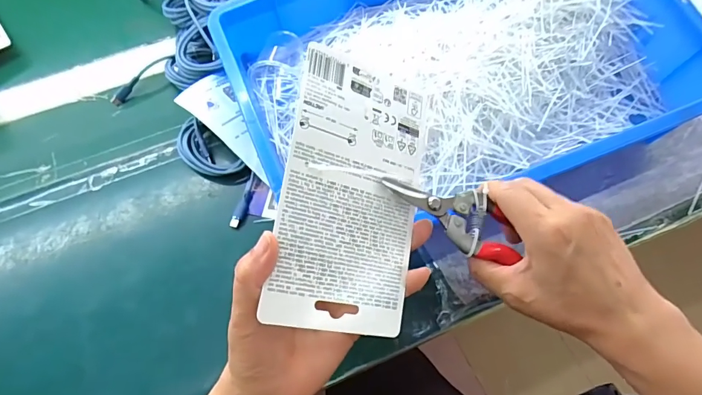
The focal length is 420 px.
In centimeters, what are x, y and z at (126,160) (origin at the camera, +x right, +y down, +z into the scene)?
(-24.7, -4.0, 46.2)

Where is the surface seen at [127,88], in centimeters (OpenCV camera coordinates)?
(-25.8, -12.6, 48.5)

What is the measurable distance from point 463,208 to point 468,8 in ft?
0.865

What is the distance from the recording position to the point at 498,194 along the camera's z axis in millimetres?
293

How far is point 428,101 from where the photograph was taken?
396 mm

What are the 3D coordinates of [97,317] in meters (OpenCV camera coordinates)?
(-0.240, 0.114, 0.397)

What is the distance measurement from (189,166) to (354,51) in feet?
0.719

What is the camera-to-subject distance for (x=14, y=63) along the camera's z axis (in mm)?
527

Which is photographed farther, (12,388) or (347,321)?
(12,388)

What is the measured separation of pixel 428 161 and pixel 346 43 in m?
0.173

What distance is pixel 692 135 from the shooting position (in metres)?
0.442

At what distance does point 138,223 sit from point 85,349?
0.124 meters

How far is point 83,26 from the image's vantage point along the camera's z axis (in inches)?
21.98

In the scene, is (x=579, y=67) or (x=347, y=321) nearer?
(x=347, y=321)

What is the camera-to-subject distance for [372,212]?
281 millimetres

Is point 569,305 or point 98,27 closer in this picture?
point 569,305

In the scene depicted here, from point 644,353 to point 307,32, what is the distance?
421 millimetres

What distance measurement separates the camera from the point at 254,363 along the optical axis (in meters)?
0.252

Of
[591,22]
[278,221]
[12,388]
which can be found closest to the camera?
[278,221]

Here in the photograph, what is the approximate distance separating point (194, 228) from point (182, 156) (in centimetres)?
8.0

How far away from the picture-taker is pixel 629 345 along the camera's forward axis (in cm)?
25.6

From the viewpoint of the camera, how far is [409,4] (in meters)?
0.475

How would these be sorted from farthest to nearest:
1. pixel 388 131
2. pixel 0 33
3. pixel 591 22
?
1. pixel 0 33
2. pixel 591 22
3. pixel 388 131
